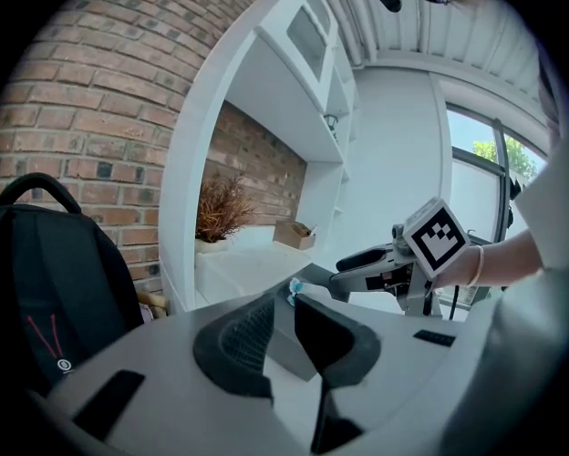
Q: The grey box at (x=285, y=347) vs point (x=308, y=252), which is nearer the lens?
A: The grey box at (x=285, y=347)
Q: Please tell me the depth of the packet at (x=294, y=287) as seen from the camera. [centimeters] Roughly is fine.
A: 28 centimeters
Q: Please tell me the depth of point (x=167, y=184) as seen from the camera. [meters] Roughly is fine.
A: 0.23 meters
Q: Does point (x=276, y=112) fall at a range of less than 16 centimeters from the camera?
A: No
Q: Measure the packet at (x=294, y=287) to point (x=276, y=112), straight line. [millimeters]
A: 526 millimeters
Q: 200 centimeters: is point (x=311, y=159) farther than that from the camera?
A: No
